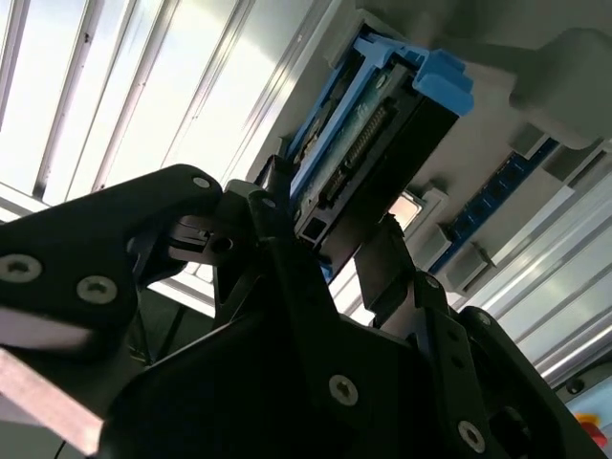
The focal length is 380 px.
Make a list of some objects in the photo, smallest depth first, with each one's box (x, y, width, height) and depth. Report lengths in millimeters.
blue connector slot: [429, 139, 129, 135]; 261 mm
red emergency stop button: [576, 414, 32, 34]; 359 mm

